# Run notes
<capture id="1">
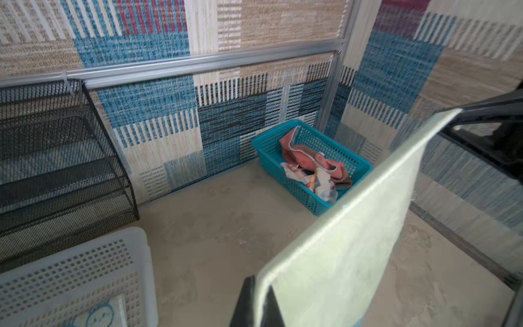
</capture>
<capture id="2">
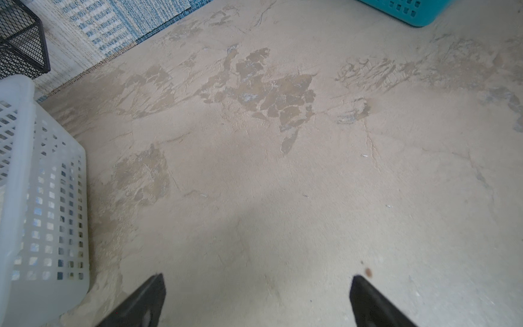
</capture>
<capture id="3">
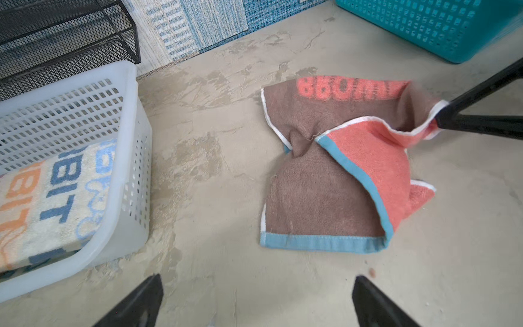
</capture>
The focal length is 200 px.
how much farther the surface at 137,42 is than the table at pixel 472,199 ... 12 centimetres
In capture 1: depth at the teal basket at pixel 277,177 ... 72 centimetres
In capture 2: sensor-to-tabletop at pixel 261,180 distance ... 24 centimetres
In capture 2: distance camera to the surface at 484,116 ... 22 centimetres
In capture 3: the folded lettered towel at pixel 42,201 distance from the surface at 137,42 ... 27 centimetres
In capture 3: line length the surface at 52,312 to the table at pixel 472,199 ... 49 centimetres
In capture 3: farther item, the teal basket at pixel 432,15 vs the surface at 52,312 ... The teal basket at pixel 432,15
